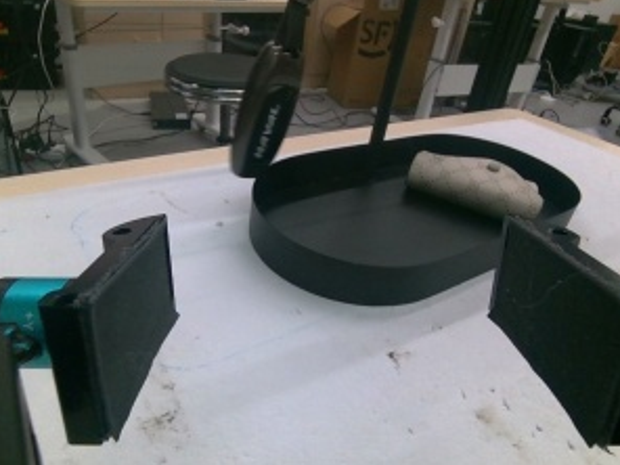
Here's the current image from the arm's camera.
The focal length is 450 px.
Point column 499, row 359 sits 24.8 centimetres from the camera.
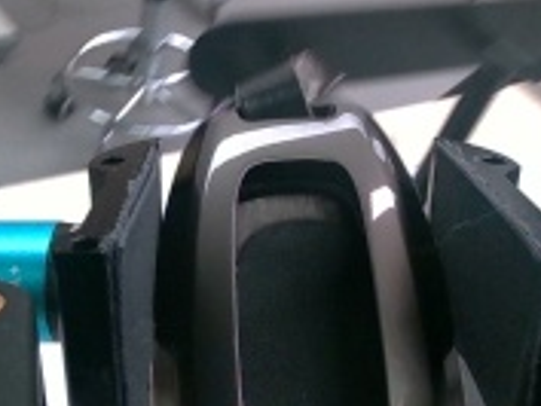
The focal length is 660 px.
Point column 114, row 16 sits 169.3 centimetres from the camera.
